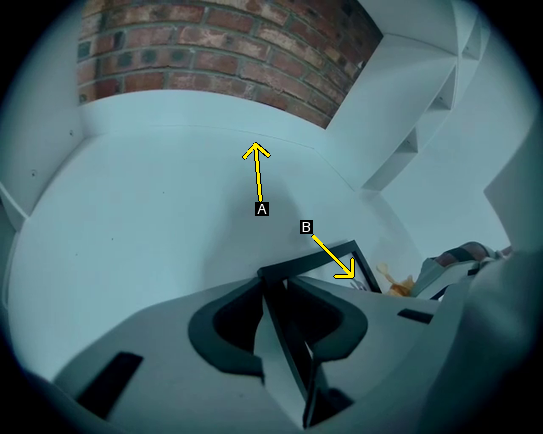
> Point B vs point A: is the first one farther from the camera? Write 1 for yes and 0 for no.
0
